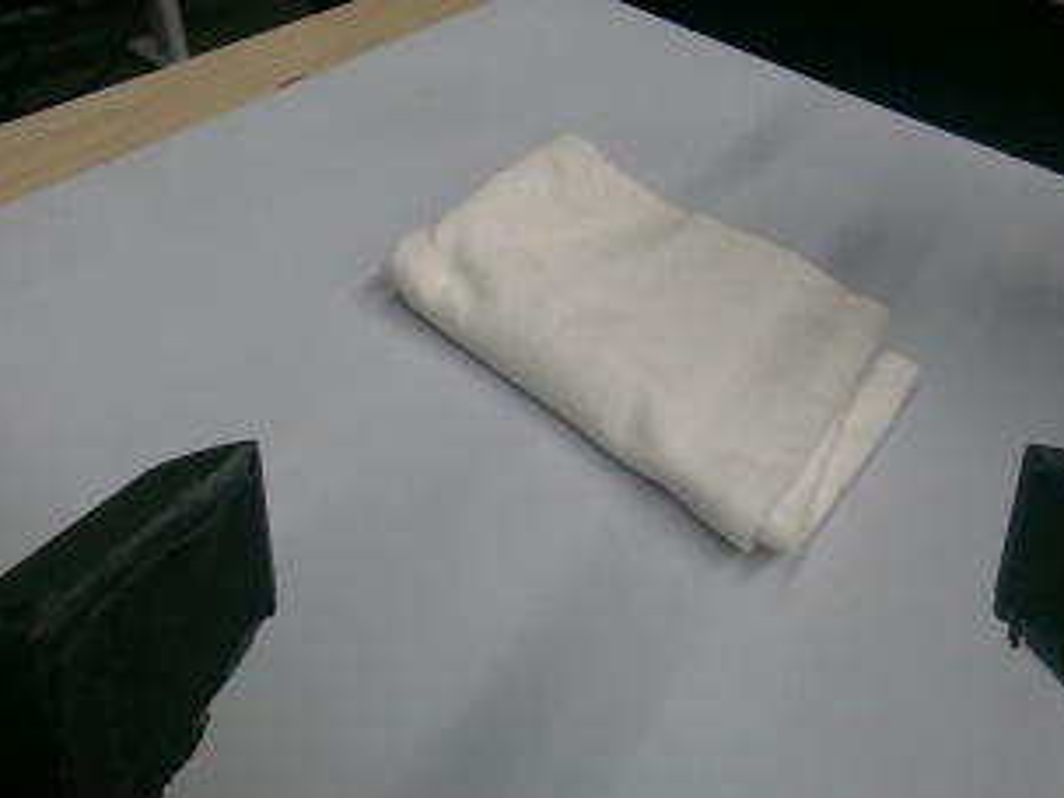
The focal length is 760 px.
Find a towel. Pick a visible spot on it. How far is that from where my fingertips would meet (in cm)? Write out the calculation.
Where the fingertips would meet: pixel (631, 470), depth ≈ 11.4 cm
Towel: pixel (656, 351), depth ≈ 30.3 cm
Ahead = object depth − fingertip depth = 30.3 − 11.4 = 18.9 cm
Right of the fingertips ≈ 2.6 cm
Down from the fingertips ≈ -3.5 cm
Total distance = √(ahead² + right² + down²) = √(18.9² + 2.6² + (-3.5)²) = 19.4 cm
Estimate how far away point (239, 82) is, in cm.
48.1
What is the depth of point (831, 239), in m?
0.417
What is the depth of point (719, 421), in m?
0.287
